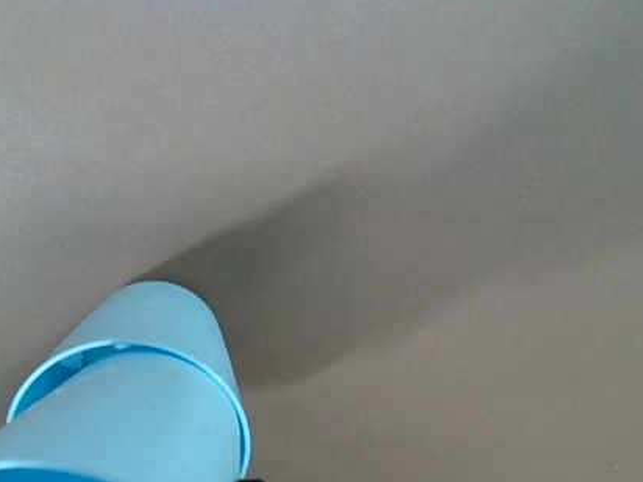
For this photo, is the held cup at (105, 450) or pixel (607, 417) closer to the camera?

held cup at (105, 450)

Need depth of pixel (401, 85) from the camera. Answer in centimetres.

23.6

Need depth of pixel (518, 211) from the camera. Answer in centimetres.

25.5

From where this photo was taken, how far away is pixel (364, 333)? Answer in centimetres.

26.6

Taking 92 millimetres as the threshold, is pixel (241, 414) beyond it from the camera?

Yes

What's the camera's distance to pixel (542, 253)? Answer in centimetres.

26.1

